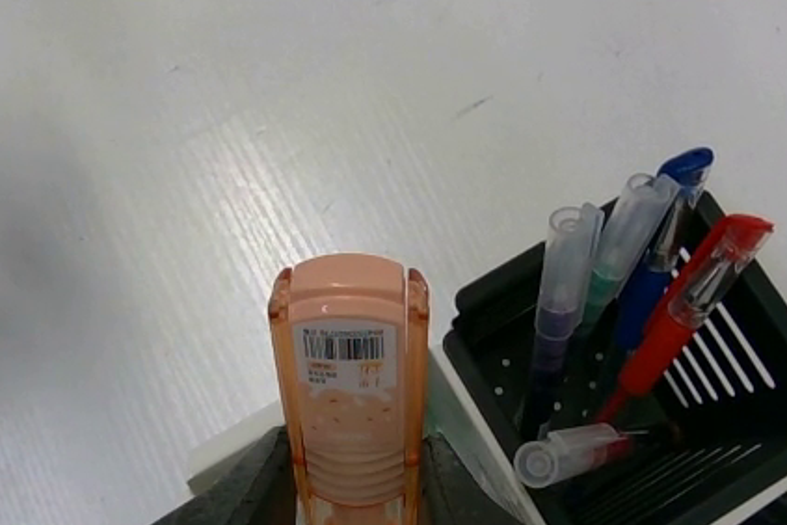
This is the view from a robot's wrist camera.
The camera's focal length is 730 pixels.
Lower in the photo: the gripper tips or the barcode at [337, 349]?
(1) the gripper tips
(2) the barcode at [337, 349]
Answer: (1)
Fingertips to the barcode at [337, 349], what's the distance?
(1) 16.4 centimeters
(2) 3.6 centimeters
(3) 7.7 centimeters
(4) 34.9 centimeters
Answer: (2)
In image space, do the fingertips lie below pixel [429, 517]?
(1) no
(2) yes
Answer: (1)
